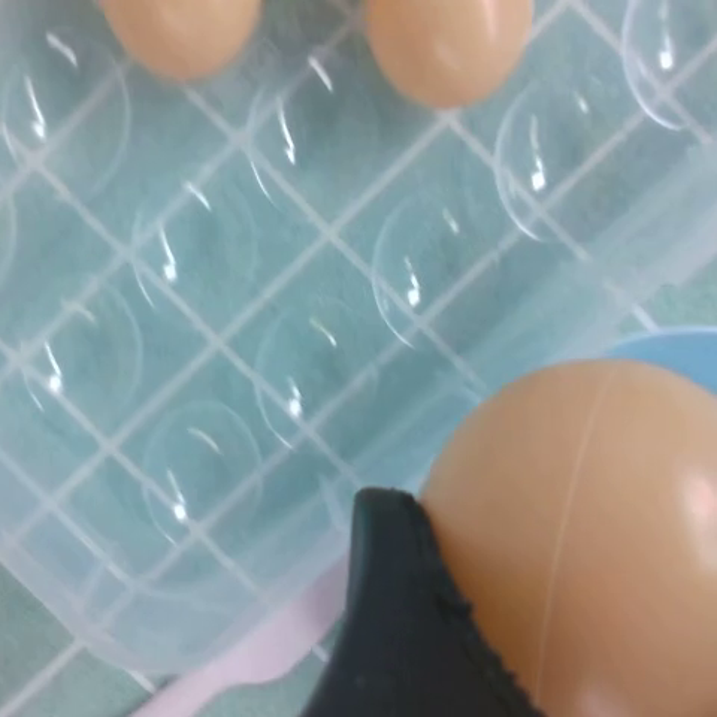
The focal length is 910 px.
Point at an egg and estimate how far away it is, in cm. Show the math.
Pixel: (445, 53)
Edge pixels: (374, 54), (520, 54)
Size in pixels = 520 − 374 = 146 px
Actual size ≈ 3.8 cm
Depth = focal length × actual size ÷ size in pixels = 910 × 3.8 ÷ 146 = 23.7 cm
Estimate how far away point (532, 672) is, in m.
0.102
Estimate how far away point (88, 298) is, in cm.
28.2
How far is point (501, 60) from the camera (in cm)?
23.8
